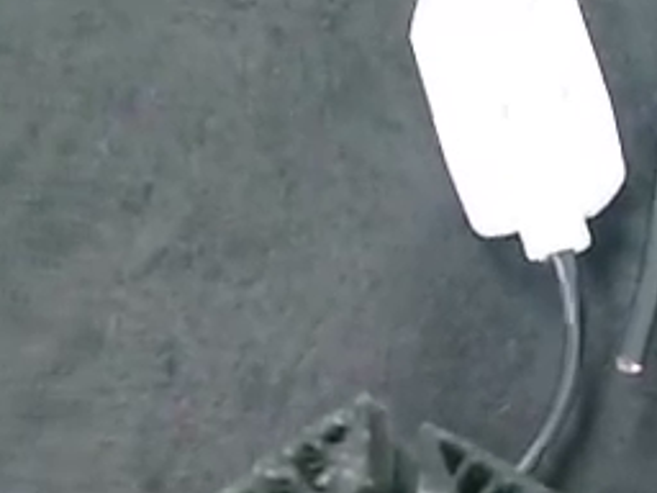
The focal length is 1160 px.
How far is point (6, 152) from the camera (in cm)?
22.8
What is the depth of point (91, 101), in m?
0.228
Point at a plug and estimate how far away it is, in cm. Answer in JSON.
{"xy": [517, 93], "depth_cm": 20.4}
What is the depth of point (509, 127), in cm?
20.5
